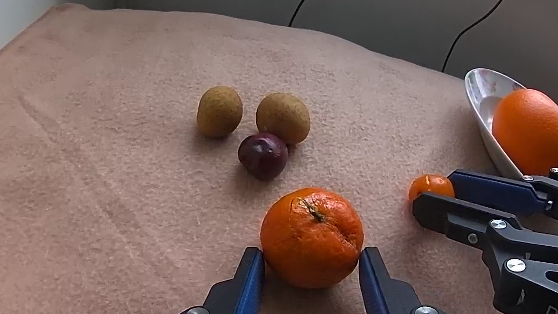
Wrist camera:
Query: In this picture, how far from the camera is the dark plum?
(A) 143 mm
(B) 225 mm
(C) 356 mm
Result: A
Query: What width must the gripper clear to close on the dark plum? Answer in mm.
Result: 24 mm
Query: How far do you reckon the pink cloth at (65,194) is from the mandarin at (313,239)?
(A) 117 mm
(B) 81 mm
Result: A
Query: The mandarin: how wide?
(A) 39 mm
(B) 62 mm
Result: A
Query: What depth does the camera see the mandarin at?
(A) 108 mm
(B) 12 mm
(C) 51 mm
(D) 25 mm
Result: A
